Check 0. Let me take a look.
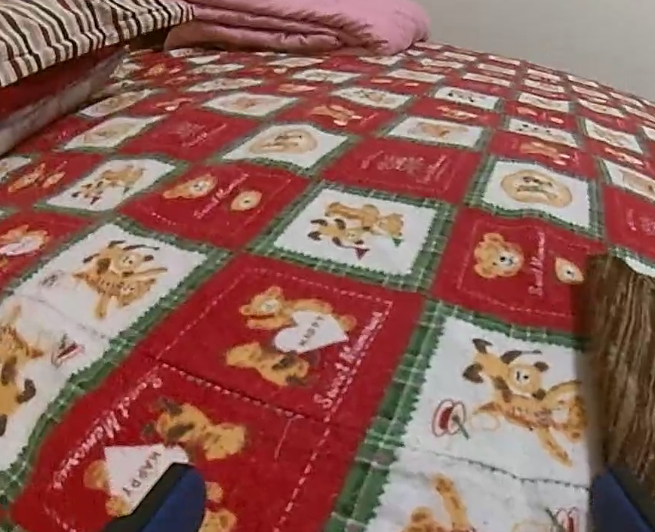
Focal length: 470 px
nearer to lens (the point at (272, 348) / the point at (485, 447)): the point at (485, 447)
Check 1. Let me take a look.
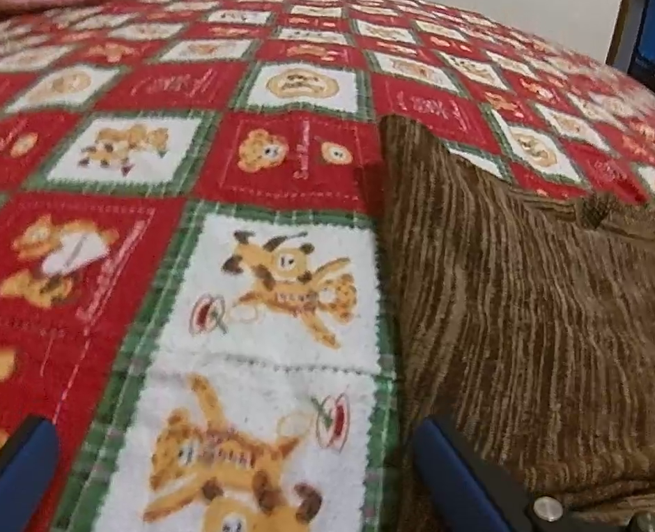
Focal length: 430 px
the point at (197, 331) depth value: 131 mm
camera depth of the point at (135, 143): 215 mm
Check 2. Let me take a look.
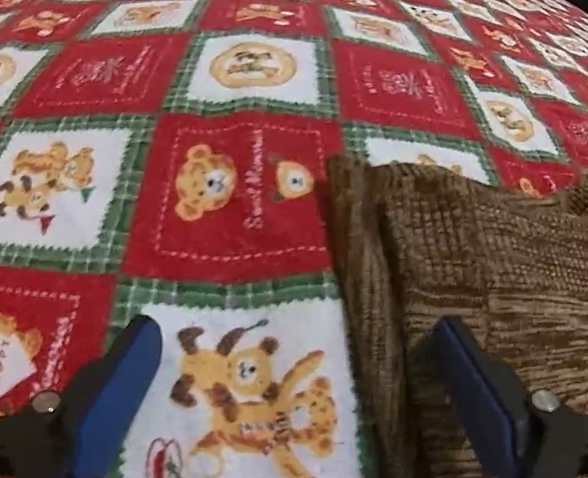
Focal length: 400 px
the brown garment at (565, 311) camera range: 138 mm
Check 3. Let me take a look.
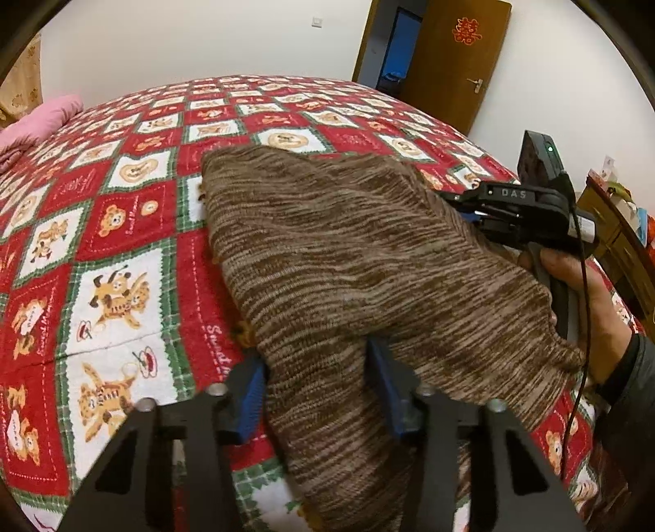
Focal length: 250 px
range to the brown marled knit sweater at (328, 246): 137 mm
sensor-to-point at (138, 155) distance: 232 mm
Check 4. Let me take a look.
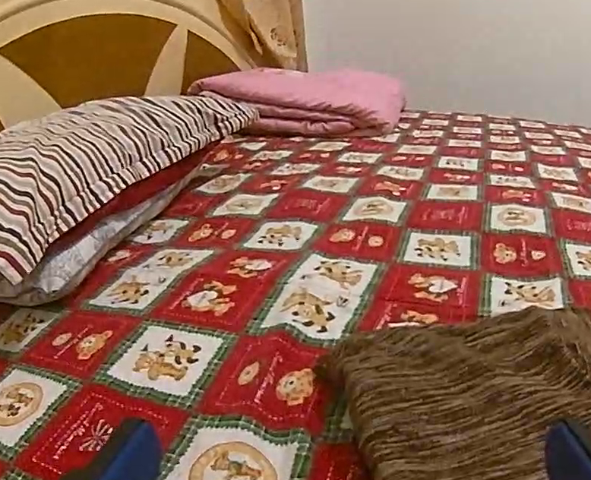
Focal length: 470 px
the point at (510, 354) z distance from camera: 276 mm
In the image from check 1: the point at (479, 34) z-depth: 674 mm
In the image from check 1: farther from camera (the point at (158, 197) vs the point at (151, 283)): the point at (158, 197)
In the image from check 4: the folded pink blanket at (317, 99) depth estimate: 1077 mm
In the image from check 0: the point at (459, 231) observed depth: 252 mm
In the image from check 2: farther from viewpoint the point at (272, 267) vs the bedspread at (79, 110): the bedspread at (79, 110)
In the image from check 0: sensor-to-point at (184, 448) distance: 133 mm
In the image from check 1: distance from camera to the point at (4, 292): 126 mm
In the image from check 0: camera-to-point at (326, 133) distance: 375 mm
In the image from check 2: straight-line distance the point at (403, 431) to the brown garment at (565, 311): 92 mm
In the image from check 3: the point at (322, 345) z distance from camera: 102 mm
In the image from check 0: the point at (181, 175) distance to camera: 308 mm
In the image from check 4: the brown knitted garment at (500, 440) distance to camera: 214 mm
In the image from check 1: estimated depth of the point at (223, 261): 158 mm
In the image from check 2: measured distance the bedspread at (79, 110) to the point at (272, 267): 140 mm
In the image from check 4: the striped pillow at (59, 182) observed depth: 437 mm
